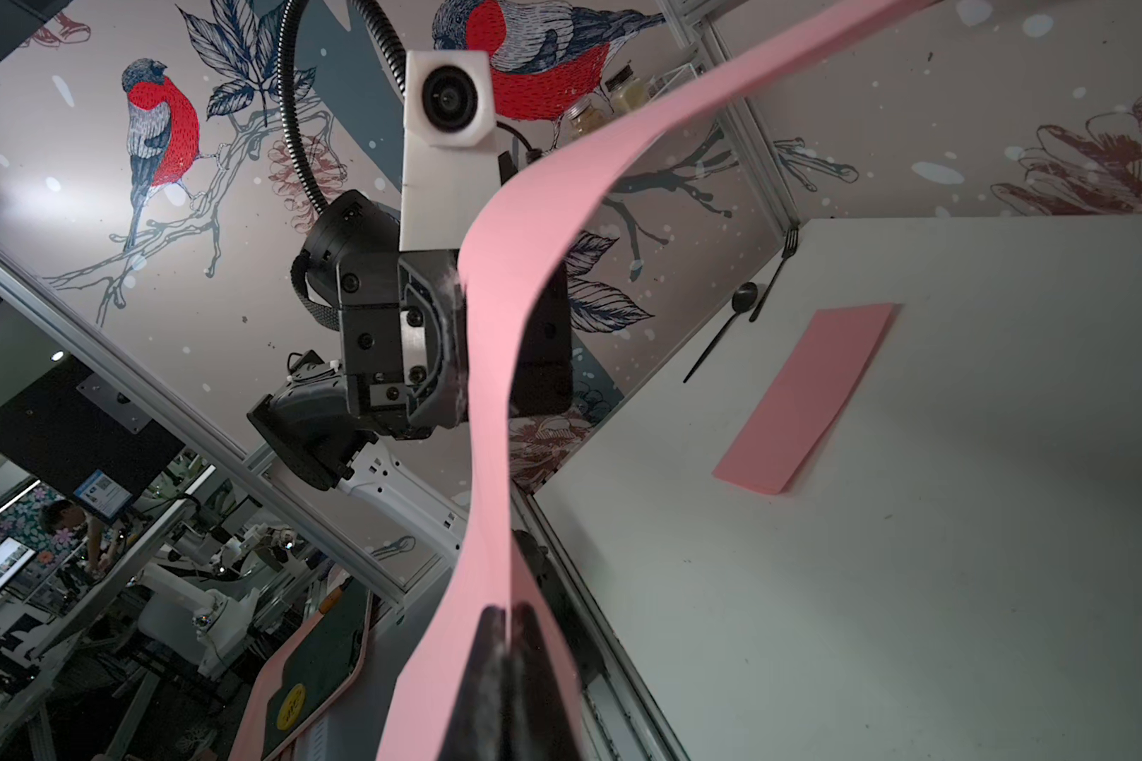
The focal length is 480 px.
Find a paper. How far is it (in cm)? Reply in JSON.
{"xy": [813, 386], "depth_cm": 62.1}
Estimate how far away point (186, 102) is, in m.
0.666
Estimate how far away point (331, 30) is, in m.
0.696
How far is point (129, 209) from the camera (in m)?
0.671
